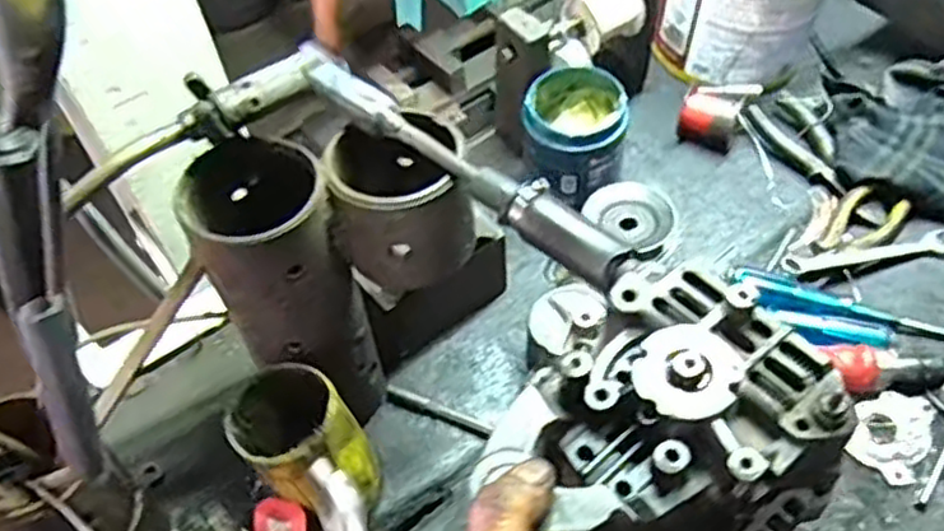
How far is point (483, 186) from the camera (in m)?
0.471
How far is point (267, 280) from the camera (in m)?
0.534
